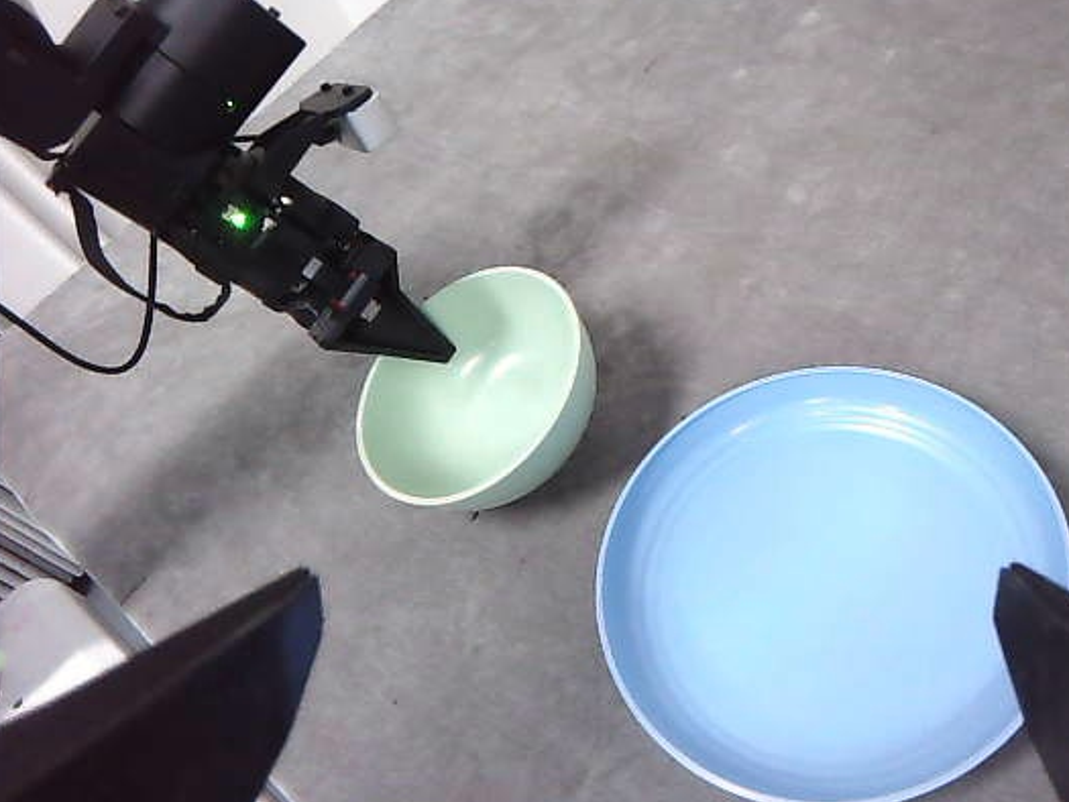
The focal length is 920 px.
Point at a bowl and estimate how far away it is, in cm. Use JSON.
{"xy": [501, 389], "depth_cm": 51.8}
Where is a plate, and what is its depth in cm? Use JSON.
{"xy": [835, 585], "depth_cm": 40.2}
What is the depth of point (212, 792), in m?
0.10
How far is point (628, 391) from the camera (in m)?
0.51
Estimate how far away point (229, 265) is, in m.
0.42
